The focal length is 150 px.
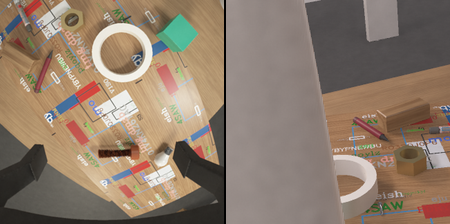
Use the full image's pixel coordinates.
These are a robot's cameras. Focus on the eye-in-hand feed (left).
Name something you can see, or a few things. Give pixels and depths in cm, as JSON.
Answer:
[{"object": "nut", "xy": [68, 16], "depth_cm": 22.5}, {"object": "bolt", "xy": [129, 152], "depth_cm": 30.2}, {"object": "pen", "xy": [43, 73], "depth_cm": 26.2}, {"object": "cube", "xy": [177, 33], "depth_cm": 20.3}, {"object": "block", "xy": [20, 57], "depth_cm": 23.4}, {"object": "bulb", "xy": [163, 156], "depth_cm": 30.3}]

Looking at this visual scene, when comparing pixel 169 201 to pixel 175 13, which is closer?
pixel 175 13

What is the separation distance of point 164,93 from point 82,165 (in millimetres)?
240

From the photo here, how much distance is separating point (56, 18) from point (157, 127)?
0.290 m

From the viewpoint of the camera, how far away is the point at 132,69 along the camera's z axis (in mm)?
268

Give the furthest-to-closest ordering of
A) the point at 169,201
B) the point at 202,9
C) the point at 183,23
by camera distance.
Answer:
the point at 169,201 > the point at 202,9 > the point at 183,23

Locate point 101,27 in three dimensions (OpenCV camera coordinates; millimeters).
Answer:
(-18, -148, 244)

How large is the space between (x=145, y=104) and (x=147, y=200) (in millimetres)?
284

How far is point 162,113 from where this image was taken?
0.969ft

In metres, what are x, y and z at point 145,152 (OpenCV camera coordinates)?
(0.074, 0.090, 0.327)

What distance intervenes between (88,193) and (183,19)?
4.672 ft

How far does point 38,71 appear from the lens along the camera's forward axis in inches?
10.65

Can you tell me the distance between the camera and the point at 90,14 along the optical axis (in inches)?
9.24

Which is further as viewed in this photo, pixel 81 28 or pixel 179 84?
pixel 179 84

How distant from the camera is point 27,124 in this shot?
0.310 meters

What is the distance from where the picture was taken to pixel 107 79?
276mm

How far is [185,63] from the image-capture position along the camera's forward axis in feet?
0.855

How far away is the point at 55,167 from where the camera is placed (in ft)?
1.142
